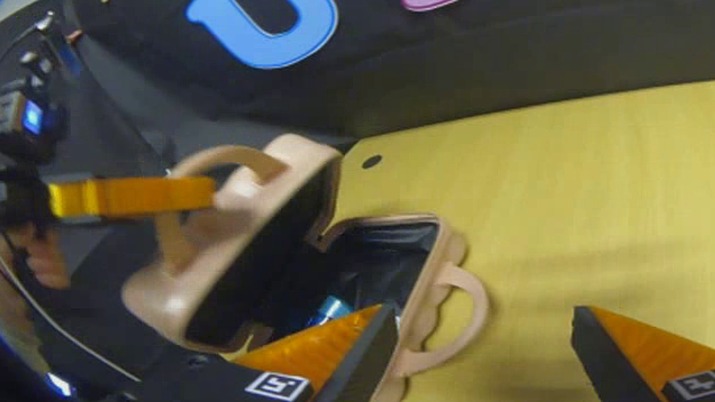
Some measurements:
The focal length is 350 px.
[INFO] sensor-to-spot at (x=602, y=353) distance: 8.8 cm
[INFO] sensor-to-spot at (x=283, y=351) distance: 11.2 cm
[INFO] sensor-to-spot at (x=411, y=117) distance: 75.3 cm
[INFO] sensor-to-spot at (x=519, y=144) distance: 53.9 cm
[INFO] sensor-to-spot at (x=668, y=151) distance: 32.0 cm
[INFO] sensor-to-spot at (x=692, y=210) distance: 24.6 cm
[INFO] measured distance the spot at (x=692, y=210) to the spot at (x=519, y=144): 33.1 cm
